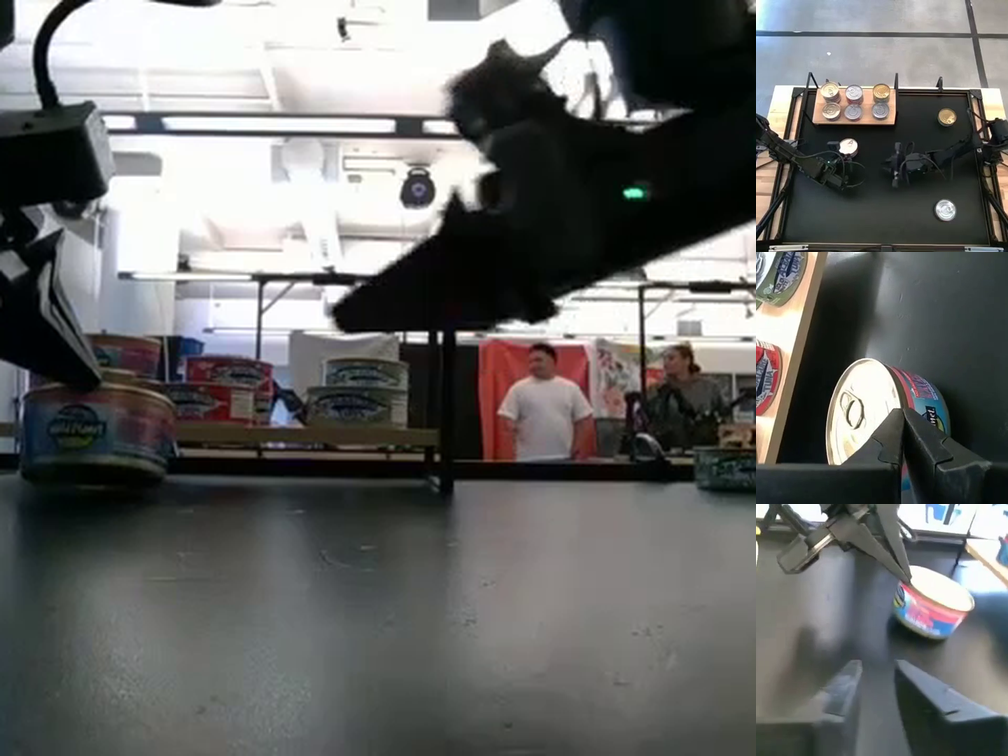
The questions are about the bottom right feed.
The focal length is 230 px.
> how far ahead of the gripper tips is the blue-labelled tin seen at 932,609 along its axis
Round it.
I'd say 12 centimetres.
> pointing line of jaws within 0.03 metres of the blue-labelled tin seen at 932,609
no
